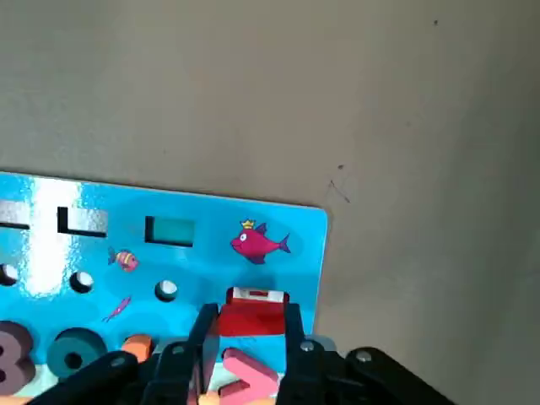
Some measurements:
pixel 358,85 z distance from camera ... 17.2 cm
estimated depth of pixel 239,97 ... 17.2 cm
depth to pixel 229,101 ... 17.3 cm
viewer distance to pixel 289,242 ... 18.3 cm
